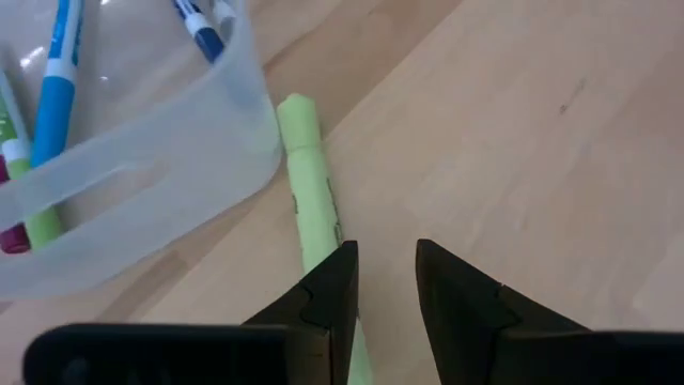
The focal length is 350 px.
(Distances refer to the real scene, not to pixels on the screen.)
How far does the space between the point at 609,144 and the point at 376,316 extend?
140mm

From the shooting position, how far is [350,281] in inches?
3.03

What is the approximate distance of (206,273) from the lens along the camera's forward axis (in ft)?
0.47

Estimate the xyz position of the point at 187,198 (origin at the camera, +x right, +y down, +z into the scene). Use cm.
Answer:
(-6.9, 0.1, 15.1)

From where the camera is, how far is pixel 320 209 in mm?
149

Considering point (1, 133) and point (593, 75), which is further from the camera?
point (593, 75)

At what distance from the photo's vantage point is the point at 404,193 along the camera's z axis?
0.518 ft

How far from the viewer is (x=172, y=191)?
0.488ft

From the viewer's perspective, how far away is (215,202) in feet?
0.50

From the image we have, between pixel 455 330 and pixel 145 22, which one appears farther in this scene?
pixel 145 22

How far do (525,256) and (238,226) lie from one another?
125 millimetres

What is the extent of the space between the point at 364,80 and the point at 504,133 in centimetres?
7.4

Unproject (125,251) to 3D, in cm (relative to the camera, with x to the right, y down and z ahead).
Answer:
(-9.3, 2.4, 14.5)

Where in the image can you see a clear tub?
(160, 170)

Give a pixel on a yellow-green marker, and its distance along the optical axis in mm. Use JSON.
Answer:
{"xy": [308, 203], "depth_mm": 149}

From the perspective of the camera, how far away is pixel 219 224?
0.495 ft

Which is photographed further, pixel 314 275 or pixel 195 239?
pixel 195 239

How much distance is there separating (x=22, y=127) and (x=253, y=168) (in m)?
0.11

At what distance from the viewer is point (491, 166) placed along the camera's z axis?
0.16 metres
